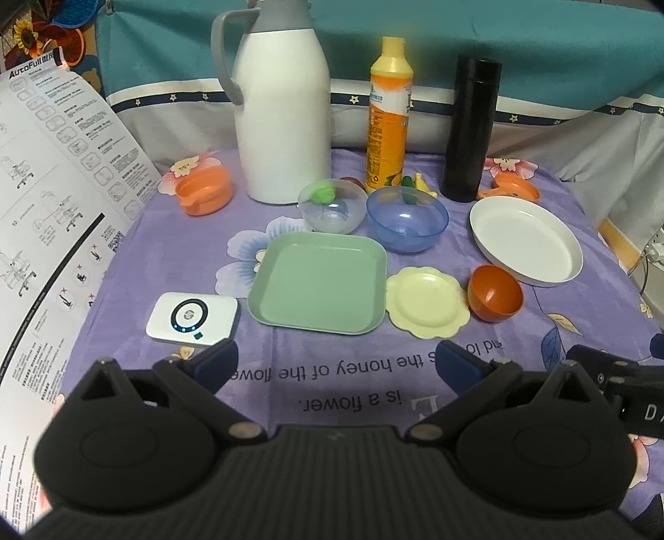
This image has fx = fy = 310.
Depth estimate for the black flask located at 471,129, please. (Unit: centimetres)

Maybe 38.7 centimetres.

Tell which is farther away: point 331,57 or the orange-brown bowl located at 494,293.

Point 331,57 sits farther back.

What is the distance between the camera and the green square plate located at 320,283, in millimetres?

Roughly 349 millimetres from the viewpoint.

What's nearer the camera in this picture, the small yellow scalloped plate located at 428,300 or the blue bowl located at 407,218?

The small yellow scalloped plate is in front.

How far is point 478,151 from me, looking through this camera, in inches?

I'd estimate 16.1 inches.

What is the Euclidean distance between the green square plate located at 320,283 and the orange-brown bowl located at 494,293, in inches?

I'd say 7.9 inches.

